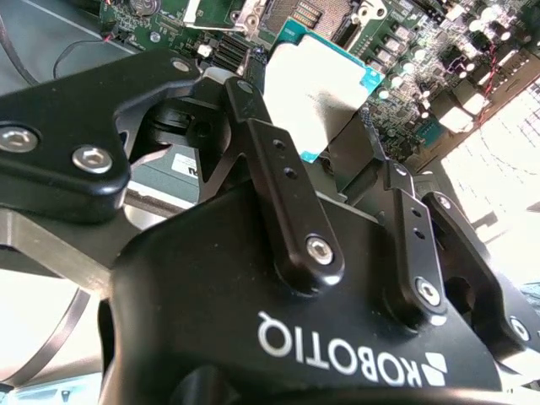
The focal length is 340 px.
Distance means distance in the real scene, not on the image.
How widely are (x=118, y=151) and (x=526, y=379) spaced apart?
0.106 metres

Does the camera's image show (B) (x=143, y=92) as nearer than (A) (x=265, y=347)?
No

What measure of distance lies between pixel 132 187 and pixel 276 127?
129 mm

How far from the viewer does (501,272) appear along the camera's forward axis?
3.64 inches

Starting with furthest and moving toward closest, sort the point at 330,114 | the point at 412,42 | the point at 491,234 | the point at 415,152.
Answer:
1. the point at 415,152
2. the point at 412,42
3. the point at 491,234
4. the point at 330,114

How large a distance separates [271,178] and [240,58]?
0.239 meters

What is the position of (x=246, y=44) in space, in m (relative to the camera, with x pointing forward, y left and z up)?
(0.271, 0.018, 0.127)

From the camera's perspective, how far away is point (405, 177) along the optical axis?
10.8 cm

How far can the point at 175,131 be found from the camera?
0.098 meters

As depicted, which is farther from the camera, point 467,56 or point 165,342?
point 467,56

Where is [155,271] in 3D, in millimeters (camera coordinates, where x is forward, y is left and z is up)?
(53, 18, -11)

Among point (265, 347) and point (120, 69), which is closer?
point (265, 347)

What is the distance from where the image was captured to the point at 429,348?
0.065 meters

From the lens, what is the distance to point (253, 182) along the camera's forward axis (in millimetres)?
77

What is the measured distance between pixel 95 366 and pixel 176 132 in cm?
27.7

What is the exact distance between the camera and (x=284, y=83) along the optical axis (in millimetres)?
126

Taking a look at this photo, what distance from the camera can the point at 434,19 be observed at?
0.237 meters

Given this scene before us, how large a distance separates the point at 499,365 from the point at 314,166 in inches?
9.60

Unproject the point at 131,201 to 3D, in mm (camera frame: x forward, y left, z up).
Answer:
(194, 80, 0)

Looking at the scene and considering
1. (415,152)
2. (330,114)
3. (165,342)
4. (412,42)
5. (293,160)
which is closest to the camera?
(165,342)

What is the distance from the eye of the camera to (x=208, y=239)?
0.061 metres

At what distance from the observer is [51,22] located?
25.0cm
